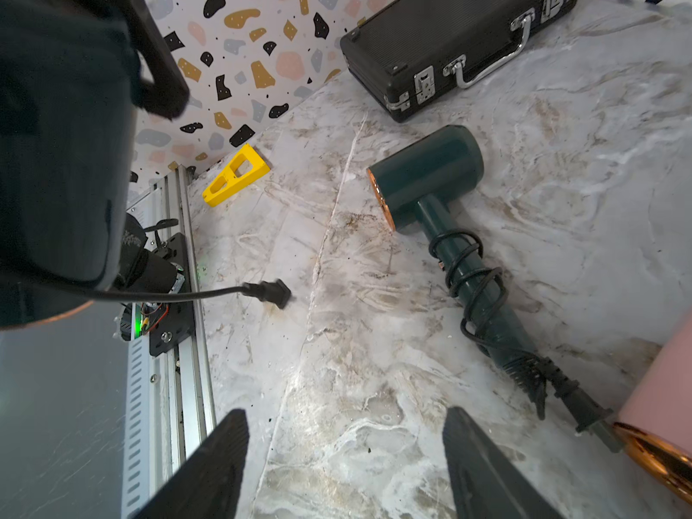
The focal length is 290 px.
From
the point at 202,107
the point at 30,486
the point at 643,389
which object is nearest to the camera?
the point at 643,389

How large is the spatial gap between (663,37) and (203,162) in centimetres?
77.8

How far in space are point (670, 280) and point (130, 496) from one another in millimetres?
561

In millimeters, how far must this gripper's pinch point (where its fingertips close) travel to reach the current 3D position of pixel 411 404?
194

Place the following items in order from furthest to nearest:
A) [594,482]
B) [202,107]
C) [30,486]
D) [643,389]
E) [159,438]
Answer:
[202,107] → [30,486] → [159,438] → [594,482] → [643,389]

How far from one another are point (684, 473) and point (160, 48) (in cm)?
32.8

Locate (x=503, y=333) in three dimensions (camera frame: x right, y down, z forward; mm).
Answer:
(125, 54, 231)

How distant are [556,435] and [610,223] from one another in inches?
7.31

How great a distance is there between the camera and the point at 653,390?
172 mm

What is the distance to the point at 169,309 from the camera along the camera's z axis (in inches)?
16.94

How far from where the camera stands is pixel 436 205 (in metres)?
0.295

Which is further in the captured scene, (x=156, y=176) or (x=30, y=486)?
(x=156, y=176)

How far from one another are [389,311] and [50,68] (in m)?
0.285

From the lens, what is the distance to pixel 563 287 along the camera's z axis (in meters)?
0.263

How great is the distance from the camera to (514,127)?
14.24 inches

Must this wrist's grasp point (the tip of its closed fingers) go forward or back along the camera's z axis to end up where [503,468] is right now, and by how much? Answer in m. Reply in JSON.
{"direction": "back", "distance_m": 0.027}

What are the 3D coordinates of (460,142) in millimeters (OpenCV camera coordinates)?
(116, -110, 294)

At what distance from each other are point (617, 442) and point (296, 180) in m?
0.446

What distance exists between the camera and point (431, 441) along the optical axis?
0.809 feet

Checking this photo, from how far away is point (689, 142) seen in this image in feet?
0.913

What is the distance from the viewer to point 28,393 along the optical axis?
47.6 centimetres

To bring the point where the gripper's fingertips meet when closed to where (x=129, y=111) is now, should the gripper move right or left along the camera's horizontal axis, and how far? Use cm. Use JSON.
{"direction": "left", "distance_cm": 7.2}

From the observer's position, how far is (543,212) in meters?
0.301

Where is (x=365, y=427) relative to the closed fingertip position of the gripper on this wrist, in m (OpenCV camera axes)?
(0.017, 0.095, 0.175)

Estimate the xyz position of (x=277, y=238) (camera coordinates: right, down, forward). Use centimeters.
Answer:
(-10.0, -2.9, 42.9)

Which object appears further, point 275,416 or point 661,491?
point 275,416

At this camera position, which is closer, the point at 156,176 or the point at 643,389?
the point at 643,389
